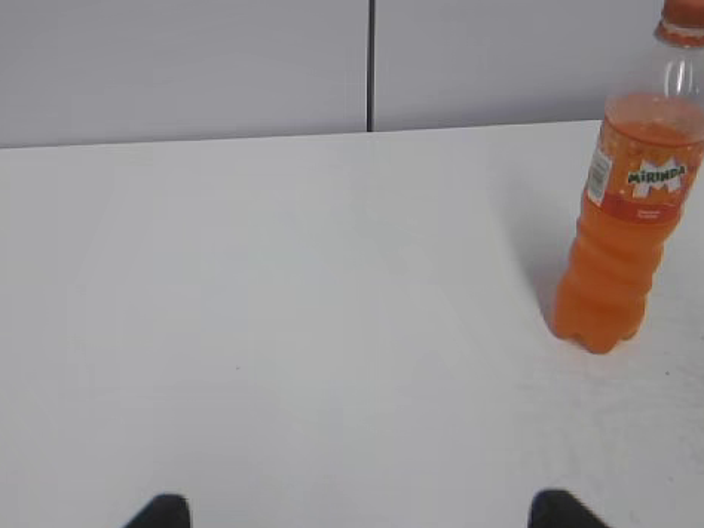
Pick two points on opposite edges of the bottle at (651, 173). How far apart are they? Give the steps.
Actual size ~ 5.7 cm
Endpoints: (594, 152), (690, 188)
Apparent size = sqrt((690 - 594)**2 + (188 - 152)**2) = 103 px
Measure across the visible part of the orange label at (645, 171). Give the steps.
Actual size ~ 4.9 cm
Endpoints: (637, 221), (651, 142)
Apparent size = sqrt((651 - 637)**2 + (221 - 142)**2) = 80 px
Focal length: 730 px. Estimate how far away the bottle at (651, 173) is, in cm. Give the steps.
Distance from the camera = focal length * actual size / apparent size = 730 * 5.7 / 103 = 40.4 cm
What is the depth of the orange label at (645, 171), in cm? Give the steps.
Distance from the camera = focal length * actual size / apparent size = 730 * 4.9 / 80 = 44.7 cm
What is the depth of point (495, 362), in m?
0.499
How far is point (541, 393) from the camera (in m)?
0.479
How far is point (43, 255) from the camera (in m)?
0.592
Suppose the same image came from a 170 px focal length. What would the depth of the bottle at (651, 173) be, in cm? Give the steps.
Distance from the camera = focal length * actual size / apparent size = 170 * 5.7 / 103 = 9.4 cm
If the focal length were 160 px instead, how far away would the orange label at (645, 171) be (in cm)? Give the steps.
Distance from the camera = focal length * actual size / apparent size = 160 * 4.9 / 80 = 9.8 cm
